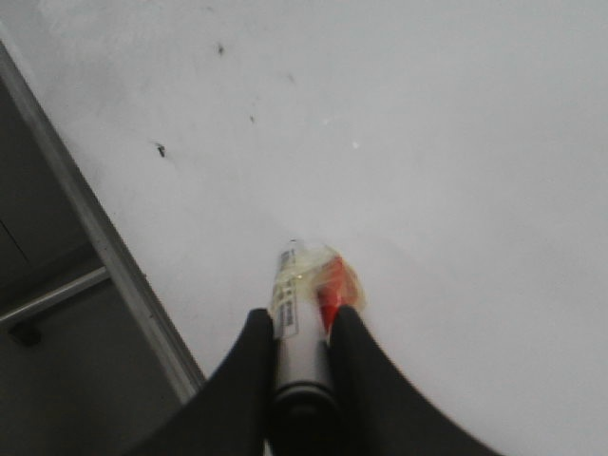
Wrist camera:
Is point 59,90 nearer than 92 centimetres to the camera or not? Write 1 for yes and 0 for no.
Answer: 1
From where this photo was taken, how far away is point 98,342? (Unit: cm)
Answer: Maybe 120.6 centimetres.
what depth is point 564,229 at
(Unit: cm)
Answer: The depth is 15.9 centimetres.
I'd like the distance from the camera to point 414,278. (Unit: cm)
Answer: Somewhere near 18.6 centimetres.
the depth at point 490,80? (Unit: cm)
Answer: The camera is 17.8 centimetres from point 490,80.
Judging by depth only, is point 84,218 nearer to the viewer than point 413,272? Write 1 for yes and 0 for no.
Answer: 0
